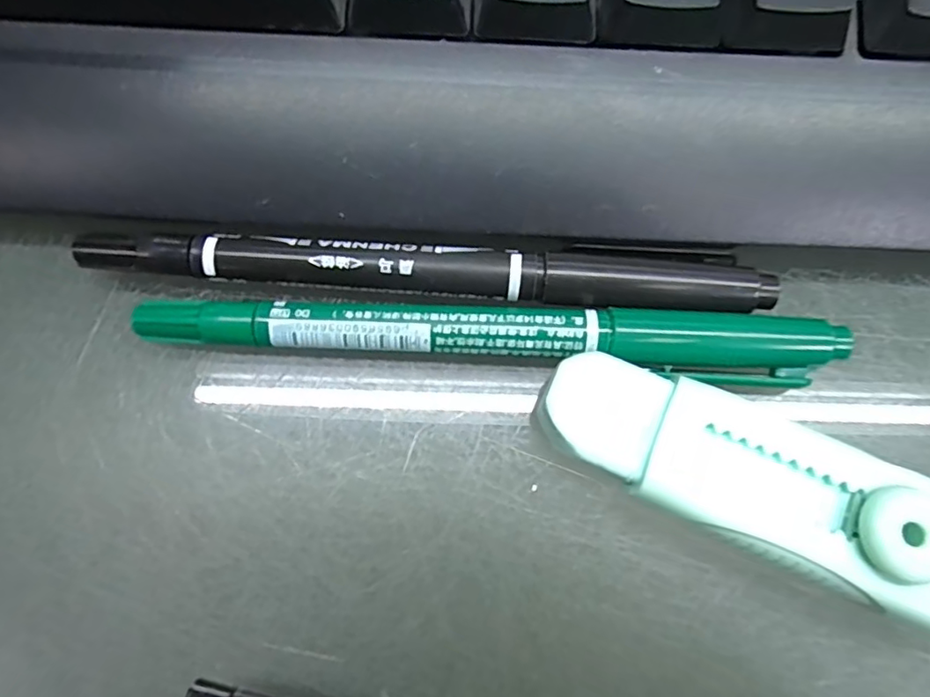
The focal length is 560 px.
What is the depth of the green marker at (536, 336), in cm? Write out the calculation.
Edges: (131, 322), (849, 354)
True size parallel to the image plane ~ 14.3 cm
Size in pixels = sqrt((849 - 131)**2 + (354 - 322)**2) = 719 px
Distance = focal length * true size / size in pixels = 560 * 14.3 / 719 = 11.1 cm
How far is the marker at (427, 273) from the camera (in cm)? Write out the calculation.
Edges: (75, 255), (779, 291)
True size parallel to the image plane ~ 14.4 cm
Size in pixels = sqrt((779 - 75)**2 + (291 - 255)**2) = 705 px
Distance = focal length * true size / size in pixels = 560 * 14.4 / 705 = 11.4 cm
